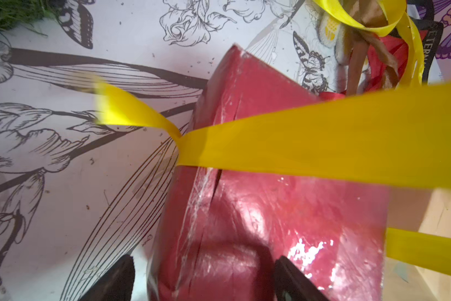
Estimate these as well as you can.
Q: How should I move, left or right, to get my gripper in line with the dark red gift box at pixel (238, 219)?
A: Right.
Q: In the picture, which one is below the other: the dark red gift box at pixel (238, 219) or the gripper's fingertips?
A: The gripper's fingertips.
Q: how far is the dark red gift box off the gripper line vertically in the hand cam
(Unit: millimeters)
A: 28 millimeters up.
